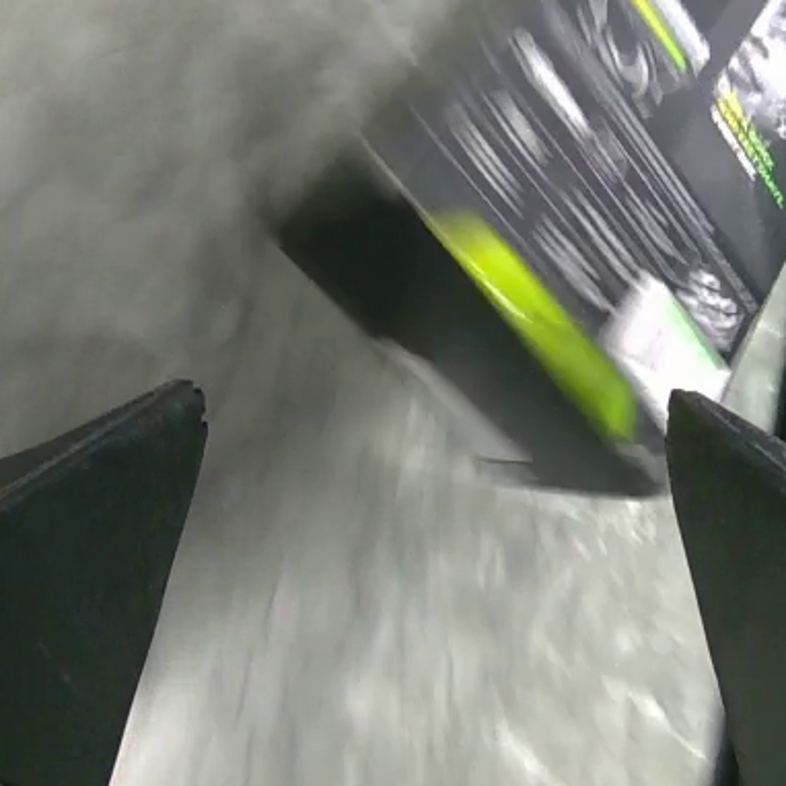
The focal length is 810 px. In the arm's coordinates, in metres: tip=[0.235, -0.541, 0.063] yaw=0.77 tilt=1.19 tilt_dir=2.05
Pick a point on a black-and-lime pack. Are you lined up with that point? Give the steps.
Black-and-lime pack: pixel (612, 159)
Where the gripper would land if lowered straight down: (324, 419)
Offset right in the picture ≈ 0.035 m
Offset up in the picture ≈ 0.053 m
Picture right, in the arm's axes = (cos(yaw), sin(yaw)) = (cos(0.77), sin(0.77)) = (0.718, 0.696)
Picture up, in the arm's axes = (-sin(yaw), cos(yaw)) = (-0.696, 0.718)
Move = offset right × picture right + offset up × picture up = 0.035 × (0.718, 0.696) + 0.053 × (-0.696, 0.718) = (-0.012, 0.062) m
New position = tip + move = (0.235, -0.541) + (-0.012, 0.062) = (0.223, -0.479) m
Length of the move = √((-0.012)² + 0.062²) = 0.063 m
Lined up (within 0.02 m)? 0.063 ≥ 0.02, so no
